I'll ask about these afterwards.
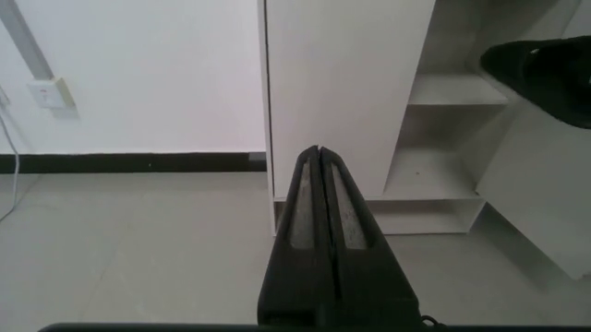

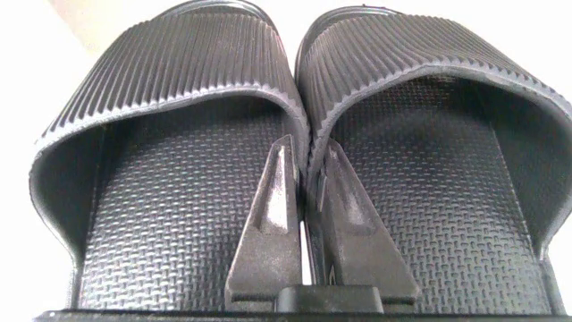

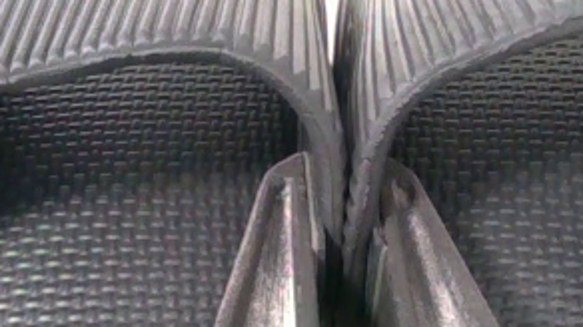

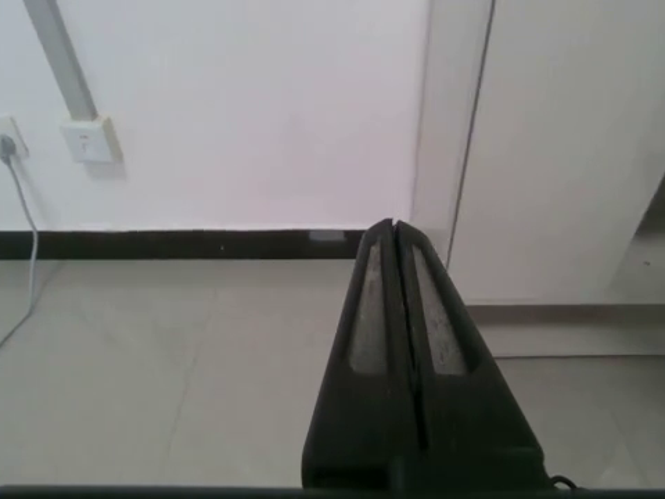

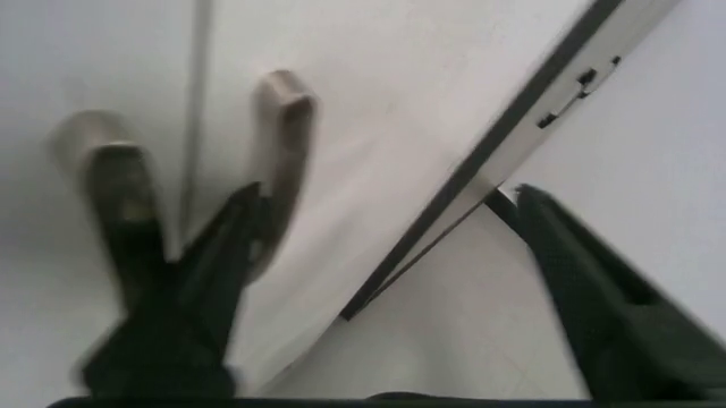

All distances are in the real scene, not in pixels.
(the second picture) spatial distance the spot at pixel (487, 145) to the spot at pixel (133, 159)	7.8 in
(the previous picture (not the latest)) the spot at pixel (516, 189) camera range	18.7 in
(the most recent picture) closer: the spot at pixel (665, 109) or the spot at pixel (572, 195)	The spot at pixel (665, 109)
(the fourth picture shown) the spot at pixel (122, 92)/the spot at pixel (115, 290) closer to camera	The spot at pixel (122, 92)
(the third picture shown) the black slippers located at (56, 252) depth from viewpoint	4.8 in
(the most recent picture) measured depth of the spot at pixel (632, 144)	38.9 in
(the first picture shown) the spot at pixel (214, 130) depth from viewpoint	29.2 in
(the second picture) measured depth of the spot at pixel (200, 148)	6.4 in
